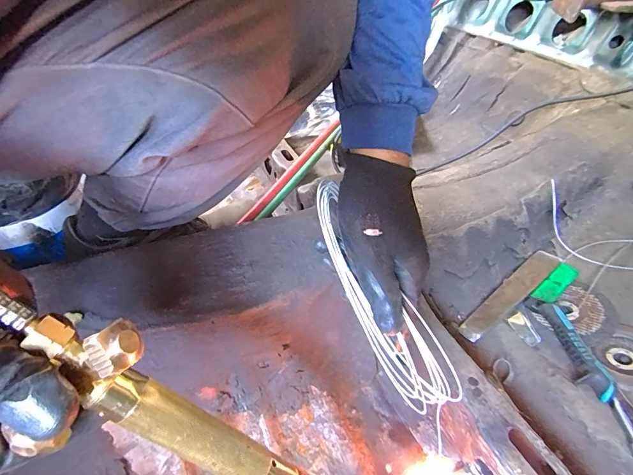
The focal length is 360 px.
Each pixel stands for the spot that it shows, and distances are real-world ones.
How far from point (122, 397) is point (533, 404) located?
37.7 cm

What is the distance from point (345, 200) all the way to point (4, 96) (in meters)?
0.251

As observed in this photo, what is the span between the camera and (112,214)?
39.5 centimetres

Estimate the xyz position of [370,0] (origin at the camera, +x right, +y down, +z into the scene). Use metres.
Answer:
(0.040, -0.175, 0.264)

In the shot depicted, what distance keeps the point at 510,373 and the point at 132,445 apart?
1.283 ft

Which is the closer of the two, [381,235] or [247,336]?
[381,235]

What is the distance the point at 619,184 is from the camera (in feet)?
1.644

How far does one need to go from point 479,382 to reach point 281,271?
0.700ft

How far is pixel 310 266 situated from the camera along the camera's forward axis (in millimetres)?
389

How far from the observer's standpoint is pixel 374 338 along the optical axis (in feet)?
1.128

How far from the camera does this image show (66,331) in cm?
17.7

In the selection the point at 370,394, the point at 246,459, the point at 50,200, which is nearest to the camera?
the point at 246,459

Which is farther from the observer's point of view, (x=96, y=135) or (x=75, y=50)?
(x=96, y=135)

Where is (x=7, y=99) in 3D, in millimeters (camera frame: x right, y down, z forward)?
(-215, -96, 248)

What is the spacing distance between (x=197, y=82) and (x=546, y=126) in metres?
0.576

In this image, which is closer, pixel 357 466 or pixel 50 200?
pixel 357 466

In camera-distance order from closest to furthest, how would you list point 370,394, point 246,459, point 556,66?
point 246,459, point 370,394, point 556,66

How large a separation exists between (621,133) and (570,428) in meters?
0.421

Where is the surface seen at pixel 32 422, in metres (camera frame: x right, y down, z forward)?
(-0.125, 0.082, 0.157)

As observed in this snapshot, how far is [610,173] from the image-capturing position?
0.509 m

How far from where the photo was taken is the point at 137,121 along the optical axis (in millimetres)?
264

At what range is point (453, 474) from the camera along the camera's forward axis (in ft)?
1.129

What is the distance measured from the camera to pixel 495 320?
16.76 inches
